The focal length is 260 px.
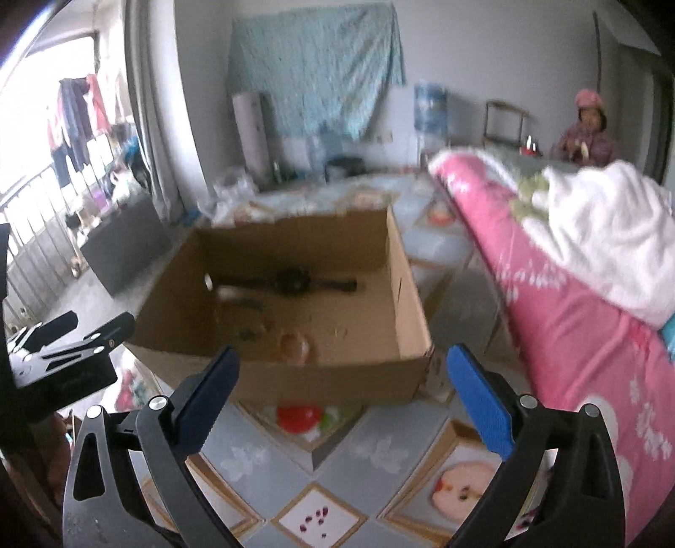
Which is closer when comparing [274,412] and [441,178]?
[274,412]

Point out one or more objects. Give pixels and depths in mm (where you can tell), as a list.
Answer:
- dark wristwatch [291,281]: 379 mm
- rolled pink quilt [569,304]
- white blanket [611,240]
- open cardboard box [337,381]: 197 mm

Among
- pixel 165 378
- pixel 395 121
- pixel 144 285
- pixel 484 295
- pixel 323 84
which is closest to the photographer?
pixel 165 378

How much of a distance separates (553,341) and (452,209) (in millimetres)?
351

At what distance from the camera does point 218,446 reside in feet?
0.71

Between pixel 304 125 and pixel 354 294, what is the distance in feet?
6.17

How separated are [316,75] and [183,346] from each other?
198.6cm

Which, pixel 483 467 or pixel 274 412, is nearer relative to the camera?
pixel 483 467

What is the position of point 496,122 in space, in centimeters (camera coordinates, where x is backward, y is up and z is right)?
(-153.9, 123.4, 121.2)

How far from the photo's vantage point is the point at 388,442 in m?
0.22

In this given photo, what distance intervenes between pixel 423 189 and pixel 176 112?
166.4 cm

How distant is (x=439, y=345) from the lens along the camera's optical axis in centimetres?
29.5

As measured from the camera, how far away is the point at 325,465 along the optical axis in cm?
20.7

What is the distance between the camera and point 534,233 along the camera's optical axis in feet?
1.25

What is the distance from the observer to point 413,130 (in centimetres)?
168.1

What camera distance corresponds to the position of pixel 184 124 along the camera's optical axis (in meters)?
1.24

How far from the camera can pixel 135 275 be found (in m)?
1.22

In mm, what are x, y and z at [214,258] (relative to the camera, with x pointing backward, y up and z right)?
(-384, 30, -212)
